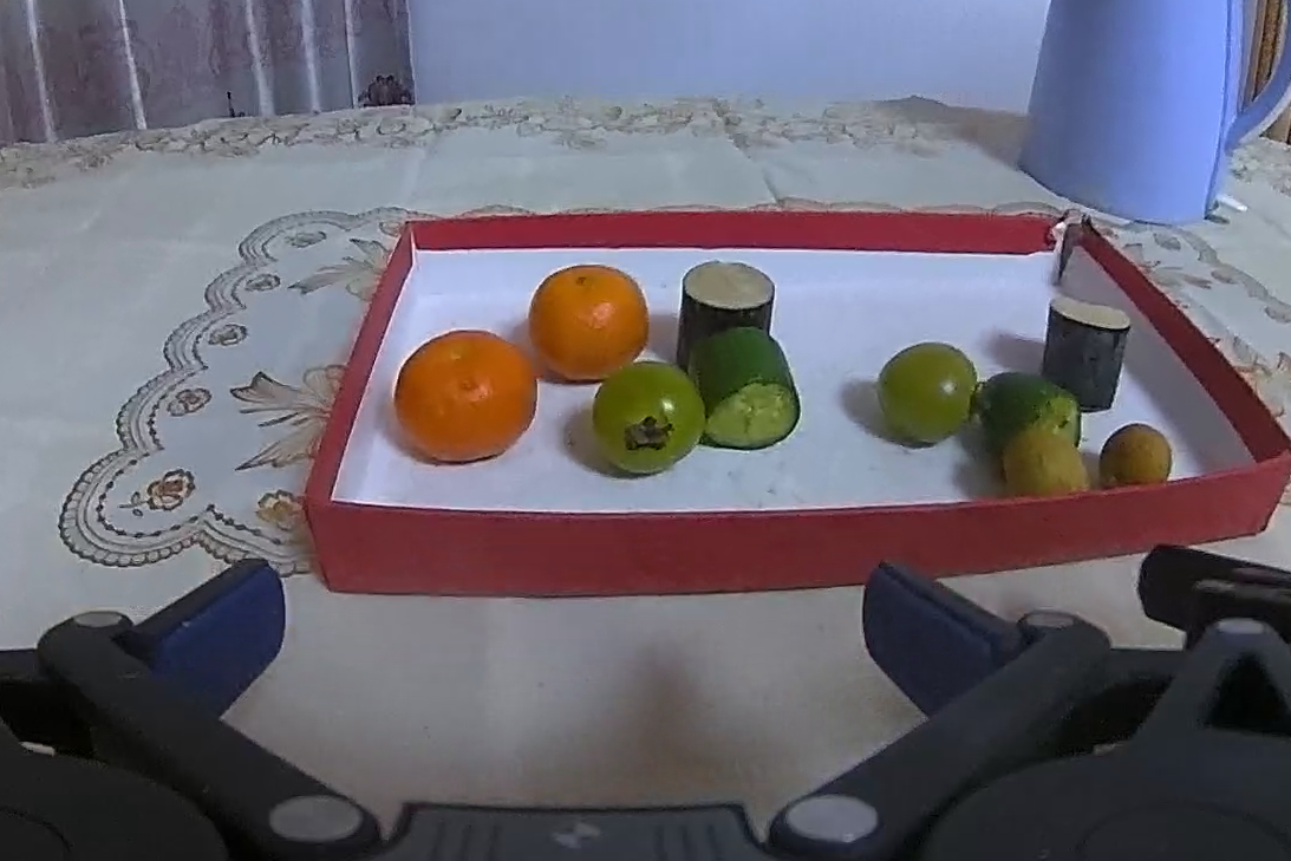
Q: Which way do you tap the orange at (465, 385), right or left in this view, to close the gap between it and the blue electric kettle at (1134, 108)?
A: right
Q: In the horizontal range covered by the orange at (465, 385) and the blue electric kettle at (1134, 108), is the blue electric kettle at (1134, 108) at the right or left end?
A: right
